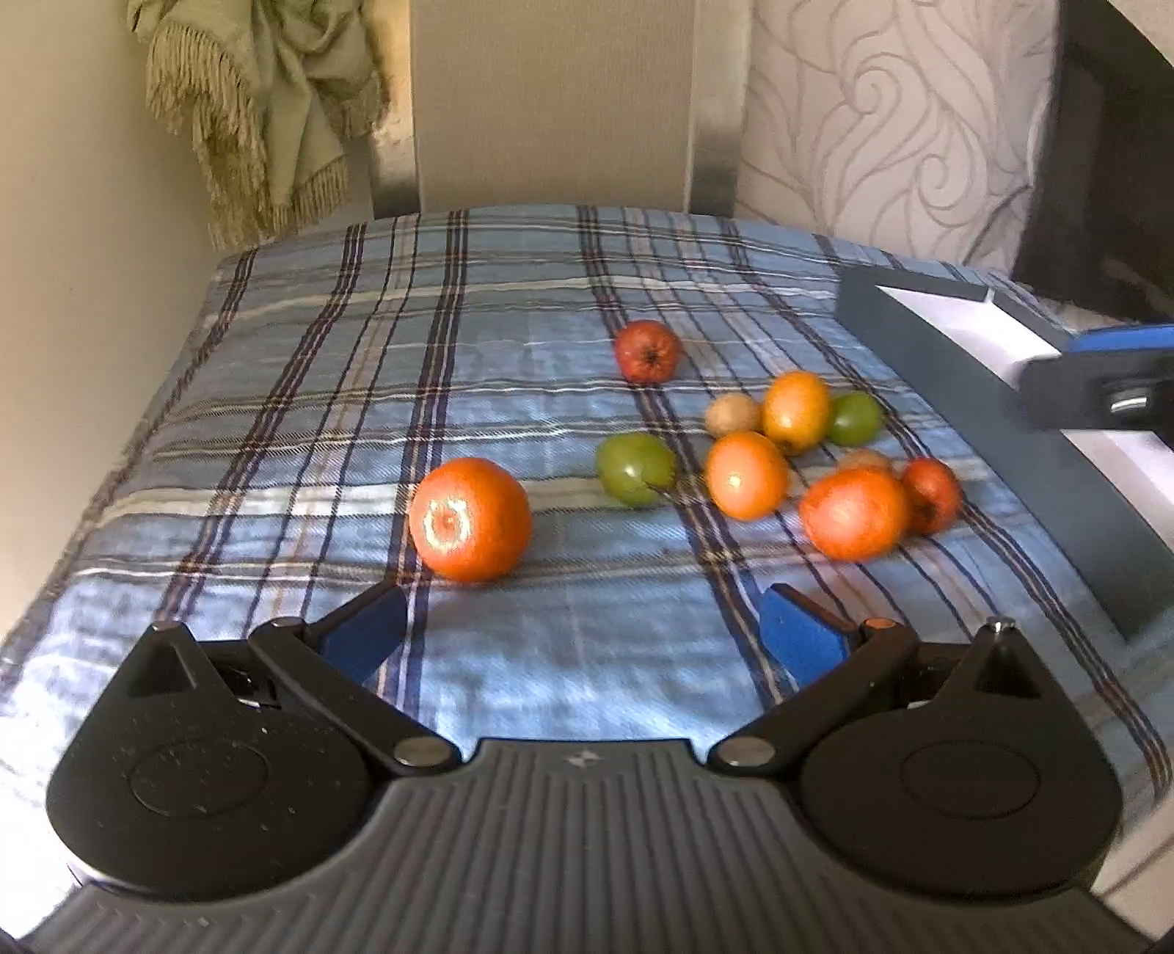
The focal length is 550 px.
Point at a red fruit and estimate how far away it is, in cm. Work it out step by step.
Location: (646, 346)
Opposite edges: (615, 352), (680, 352)
Apparent size = 680 - 615 = 65 px
True size ≈ 3.2 cm
Distance = focal length * true size / apparent size = 550 * 3.2 / 65 = 27.1 cm
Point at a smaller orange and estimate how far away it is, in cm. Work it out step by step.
Location: (748, 475)
Opposite edges: (726, 435), (766, 515)
Apparent size = sqrt((766 - 726)^2 + (515 - 435)^2) = 89 px
True size ≈ 3.3 cm
Distance = focal length * true size / apparent size = 550 * 3.3 / 89 = 20.4 cm
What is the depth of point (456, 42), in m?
0.415
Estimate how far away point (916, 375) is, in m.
0.275
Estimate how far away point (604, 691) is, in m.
0.136
